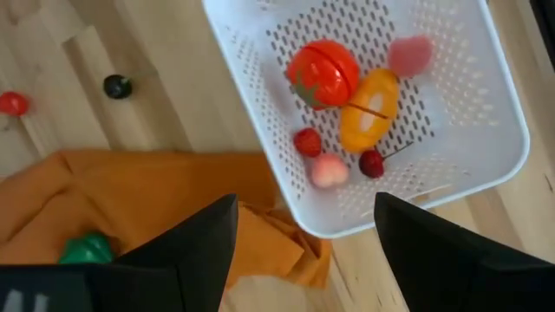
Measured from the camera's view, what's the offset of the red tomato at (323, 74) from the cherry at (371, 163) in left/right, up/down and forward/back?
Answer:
1.8 inches left; 2.6 inches up; 1.4 inches back
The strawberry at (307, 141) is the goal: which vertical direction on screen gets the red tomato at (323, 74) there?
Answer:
Down
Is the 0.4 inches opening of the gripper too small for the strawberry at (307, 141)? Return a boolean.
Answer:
True
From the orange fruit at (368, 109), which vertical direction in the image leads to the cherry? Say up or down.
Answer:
Down
